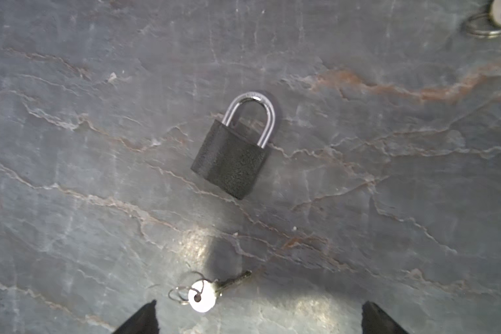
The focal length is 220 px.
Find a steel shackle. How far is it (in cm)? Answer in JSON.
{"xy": [250, 96], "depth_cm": 11.5}
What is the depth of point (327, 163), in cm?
12.2
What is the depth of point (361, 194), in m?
0.12
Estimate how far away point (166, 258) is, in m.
0.13
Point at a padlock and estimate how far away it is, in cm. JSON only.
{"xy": [228, 162], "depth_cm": 11.4}
